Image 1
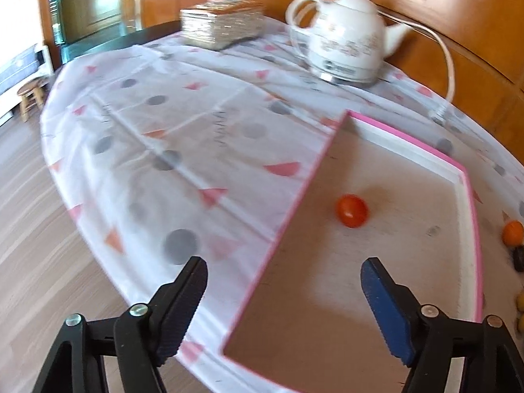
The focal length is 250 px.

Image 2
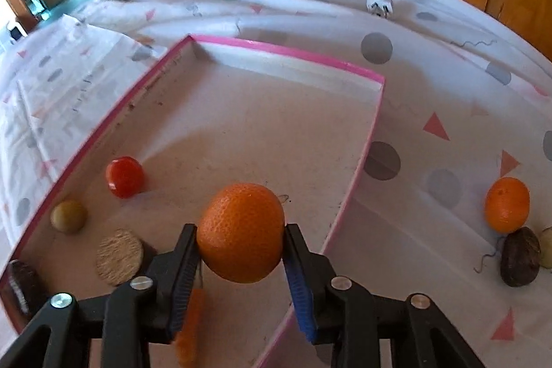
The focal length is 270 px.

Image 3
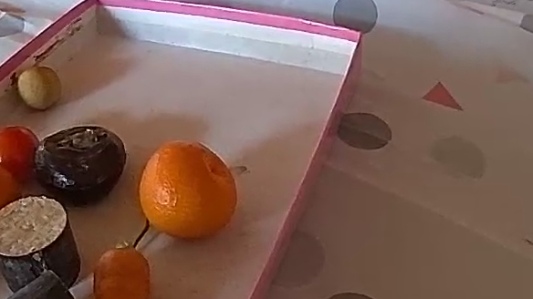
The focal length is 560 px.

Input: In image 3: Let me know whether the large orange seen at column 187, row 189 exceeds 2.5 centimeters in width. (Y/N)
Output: Y.
